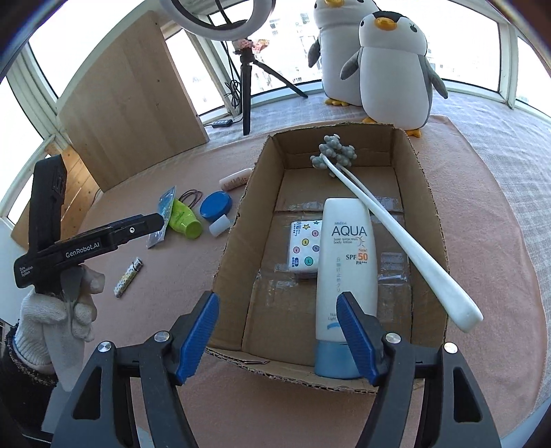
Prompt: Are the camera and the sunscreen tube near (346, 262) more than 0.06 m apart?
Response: yes

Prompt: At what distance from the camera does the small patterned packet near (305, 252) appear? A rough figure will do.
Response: about 0.19 m

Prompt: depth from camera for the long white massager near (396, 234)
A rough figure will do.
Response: about 0.14 m

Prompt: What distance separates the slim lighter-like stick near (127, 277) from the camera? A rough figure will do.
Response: about 0.29 m

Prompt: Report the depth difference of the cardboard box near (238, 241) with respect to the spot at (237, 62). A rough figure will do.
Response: about -0.20 m

